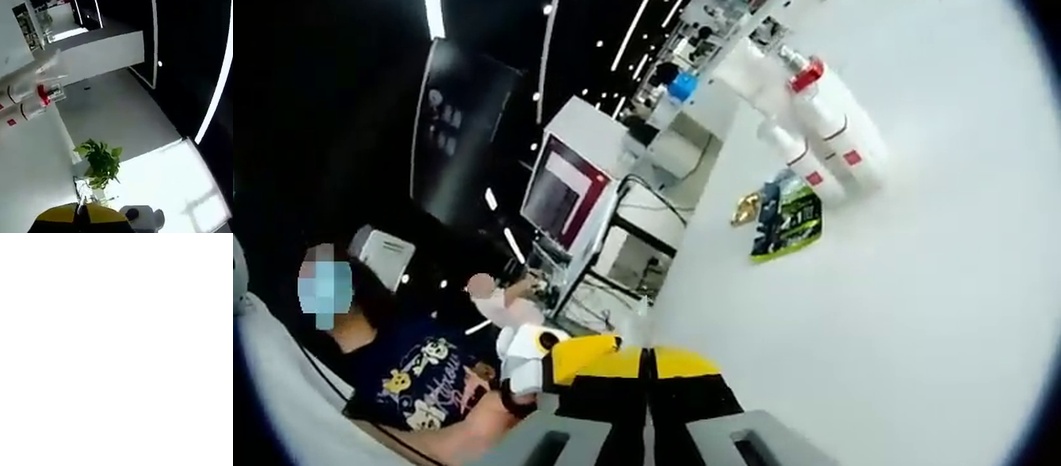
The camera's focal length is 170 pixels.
> Depth reading at the point at x=197, y=145? Answer in feet.
Depth: 9 feet.
> From where this photo was taken, how far away is the point at x=45, y=14? Answer in feet.
About 12 feet.
> Between the bottles located at x=21, y=97 and the point at x=45, y=14, what's the distance? Answer in feet.
Close to 15 feet.
> Which one's further back, the bottles located at x=21, y=97 or the point at x=206, y=169?
That would be the point at x=206, y=169.
> how far away is the point at x=127, y=27 from the camera in this shot
Answer in feet.
Depth: 10 feet.
